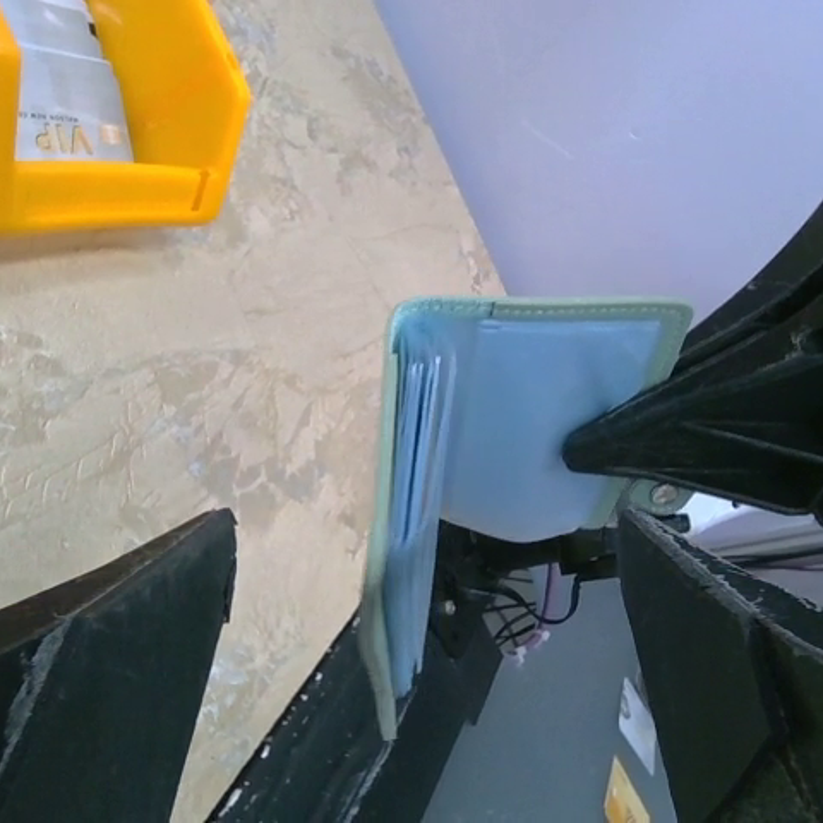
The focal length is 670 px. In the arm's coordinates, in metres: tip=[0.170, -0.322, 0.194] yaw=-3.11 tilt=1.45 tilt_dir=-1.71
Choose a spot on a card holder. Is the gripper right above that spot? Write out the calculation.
Card holder: pixel (489, 378)
Where the gripper would land: (20, 632)
Offset right in the picture ≈ 0.024 m
Offset up in the picture ≈ 0.050 m
Picture right, in the arm's axes = (cos(yaw), sin(yaw)) = (cos(-3.11), sin(-3.11)) = (-1.000, -0.032)
Picture up, in the arm's axes = (-sin(yaw), cos(yaw)) = (0.032, -1.000)
Move = offset right × picture right + offset up × picture up = 0.024 × (-1.000, -0.032) + 0.050 × (0.032, -1.000) = (-0.022, -0.051) m
Goal = tip + move = (0.170, -0.322) + (-0.022, -0.051) = (0.148, -0.373) m
Distance to move = √((-0.022)² + (-0.051)²) = 0.056 m
Lined up (within 0.02 m)? 0.056 ≥ 0.02, so no
